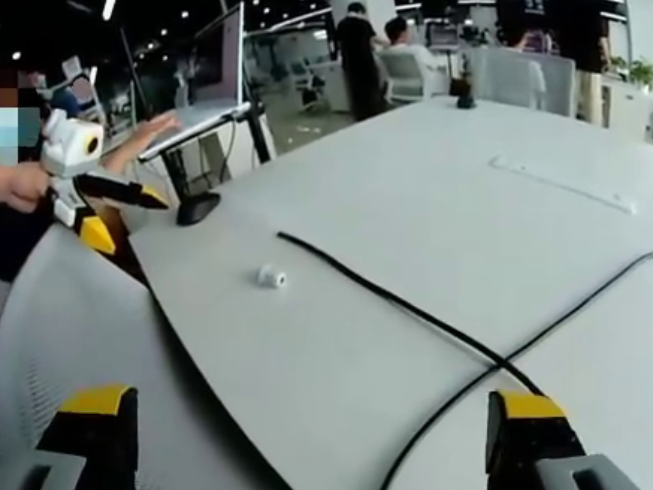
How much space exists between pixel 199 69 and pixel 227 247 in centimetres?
62.6

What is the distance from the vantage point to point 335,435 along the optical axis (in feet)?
0.668

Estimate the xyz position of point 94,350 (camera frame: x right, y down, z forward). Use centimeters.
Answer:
(-21.0, 9.9, 22.2)

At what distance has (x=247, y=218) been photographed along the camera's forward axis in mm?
505

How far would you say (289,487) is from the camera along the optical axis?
173 millimetres

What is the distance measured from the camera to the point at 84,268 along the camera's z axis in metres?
0.296

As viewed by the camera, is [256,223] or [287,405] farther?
[256,223]

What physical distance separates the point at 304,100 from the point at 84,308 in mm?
4431

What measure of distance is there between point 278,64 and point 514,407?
18.840 feet

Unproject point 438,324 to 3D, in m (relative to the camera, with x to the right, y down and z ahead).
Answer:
(0.102, 0.072, 0.268)

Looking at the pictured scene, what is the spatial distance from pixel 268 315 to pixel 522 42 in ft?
8.755

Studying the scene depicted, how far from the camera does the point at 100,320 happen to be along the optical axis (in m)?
0.263

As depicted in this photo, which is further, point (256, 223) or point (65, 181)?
point (256, 223)

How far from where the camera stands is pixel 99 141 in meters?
0.305

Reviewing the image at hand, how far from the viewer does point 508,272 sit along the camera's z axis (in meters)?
0.307

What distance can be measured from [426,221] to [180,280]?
0.342 m

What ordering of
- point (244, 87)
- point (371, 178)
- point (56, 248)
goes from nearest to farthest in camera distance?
point (56, 248), point (371, 178), point (244, 87)

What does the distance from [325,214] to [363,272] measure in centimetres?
14.9

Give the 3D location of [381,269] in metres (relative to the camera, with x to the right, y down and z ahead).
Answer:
(0.062, 0.028, 0.351)

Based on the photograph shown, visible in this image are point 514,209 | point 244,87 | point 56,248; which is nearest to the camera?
point 56,248

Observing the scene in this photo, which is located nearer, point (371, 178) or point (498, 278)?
point (498, 278)

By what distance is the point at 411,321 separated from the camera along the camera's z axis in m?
0.282

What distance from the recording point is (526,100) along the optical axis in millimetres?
935
